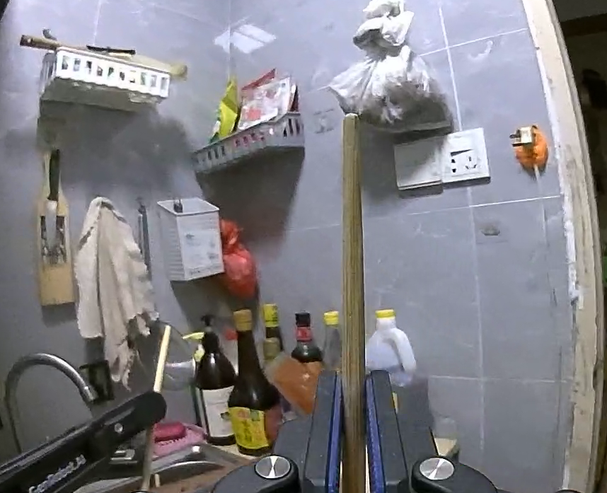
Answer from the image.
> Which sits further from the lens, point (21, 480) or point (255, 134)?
point (255, 134)
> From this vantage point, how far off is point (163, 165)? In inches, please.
36.1 in
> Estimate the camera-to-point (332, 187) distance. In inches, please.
34.2 in
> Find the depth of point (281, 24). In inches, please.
37.7 in
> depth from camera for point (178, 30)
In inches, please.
37.7 in
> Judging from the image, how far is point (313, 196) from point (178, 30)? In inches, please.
21.8 in
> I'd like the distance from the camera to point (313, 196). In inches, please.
35.5 in
